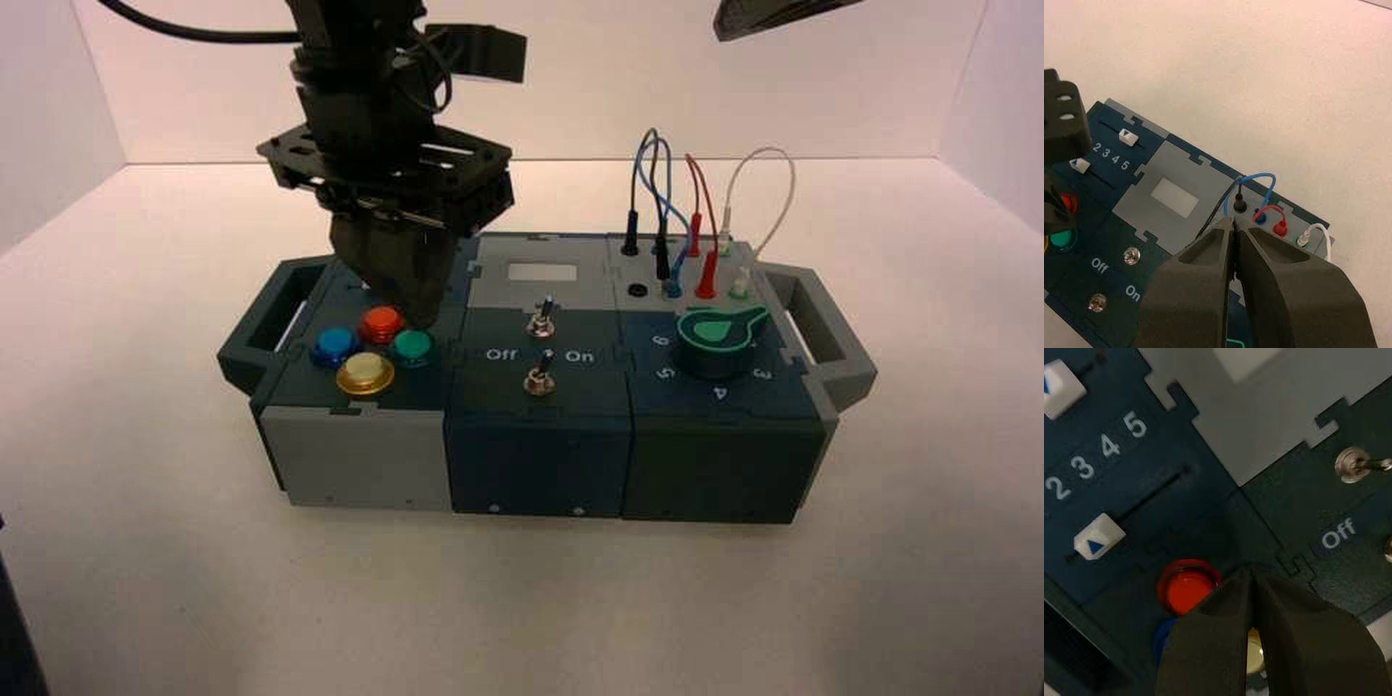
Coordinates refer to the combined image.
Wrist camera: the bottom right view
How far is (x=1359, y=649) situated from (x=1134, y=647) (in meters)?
0.13

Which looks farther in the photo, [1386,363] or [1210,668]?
[1386,363]

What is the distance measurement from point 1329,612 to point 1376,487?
0.09 meters

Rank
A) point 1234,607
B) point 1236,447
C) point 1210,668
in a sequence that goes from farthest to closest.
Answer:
point 1236,447, point 1234,607, point 1210,668

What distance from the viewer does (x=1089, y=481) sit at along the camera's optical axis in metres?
0.14

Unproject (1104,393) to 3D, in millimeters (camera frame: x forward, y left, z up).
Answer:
(134, 48, 54)

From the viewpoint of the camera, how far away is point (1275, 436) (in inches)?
5.65

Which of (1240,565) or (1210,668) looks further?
(1240,565)

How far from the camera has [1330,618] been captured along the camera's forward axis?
0.08 metres

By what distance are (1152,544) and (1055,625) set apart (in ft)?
0.27

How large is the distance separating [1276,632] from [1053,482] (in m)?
0.12

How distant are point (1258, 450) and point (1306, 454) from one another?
0.076 ft

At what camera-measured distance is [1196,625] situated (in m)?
0.08

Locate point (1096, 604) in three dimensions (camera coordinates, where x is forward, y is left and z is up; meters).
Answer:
(0.162, 0.062, -0.042)

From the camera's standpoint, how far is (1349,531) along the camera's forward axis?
0.16 meters

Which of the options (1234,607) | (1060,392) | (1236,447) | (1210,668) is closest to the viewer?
(1210,668)

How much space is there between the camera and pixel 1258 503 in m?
0.15

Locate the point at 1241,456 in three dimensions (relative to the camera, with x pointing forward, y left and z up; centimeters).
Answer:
(14.5, -1.1, 3.0)

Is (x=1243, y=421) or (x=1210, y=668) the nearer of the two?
(x=1210, y=668)

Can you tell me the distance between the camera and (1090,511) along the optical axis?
5.83 inches

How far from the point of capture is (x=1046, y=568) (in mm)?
155

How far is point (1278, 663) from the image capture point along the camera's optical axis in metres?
0.10
